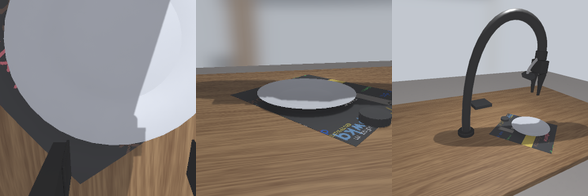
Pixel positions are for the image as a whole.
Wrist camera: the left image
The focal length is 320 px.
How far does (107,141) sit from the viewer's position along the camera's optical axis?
344mm

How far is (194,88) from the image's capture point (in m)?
0.324

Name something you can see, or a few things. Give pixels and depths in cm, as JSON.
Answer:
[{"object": "plate", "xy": [116, 35], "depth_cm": 31.2}]

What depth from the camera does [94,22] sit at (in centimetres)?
30.7

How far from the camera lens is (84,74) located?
32.8 cm

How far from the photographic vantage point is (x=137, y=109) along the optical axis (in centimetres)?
33.8

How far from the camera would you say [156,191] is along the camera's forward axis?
39.3 cm

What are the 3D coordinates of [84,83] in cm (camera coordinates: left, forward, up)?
(1.3, 33.2, 1.5)

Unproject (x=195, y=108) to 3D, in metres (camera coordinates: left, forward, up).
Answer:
(-0.103, 0.329, -0.011)

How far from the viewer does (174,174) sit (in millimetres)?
383

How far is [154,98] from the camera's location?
13.17 inches
